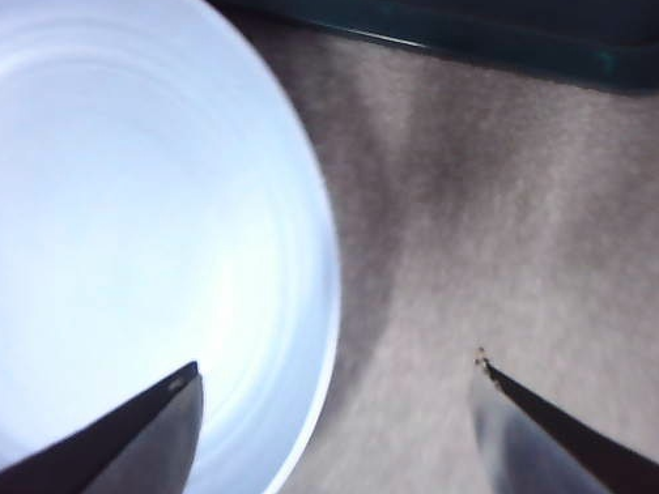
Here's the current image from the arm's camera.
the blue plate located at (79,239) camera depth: 20.7 cm.
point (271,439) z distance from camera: 18.1 cm.
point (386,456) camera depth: 18.6 cm.
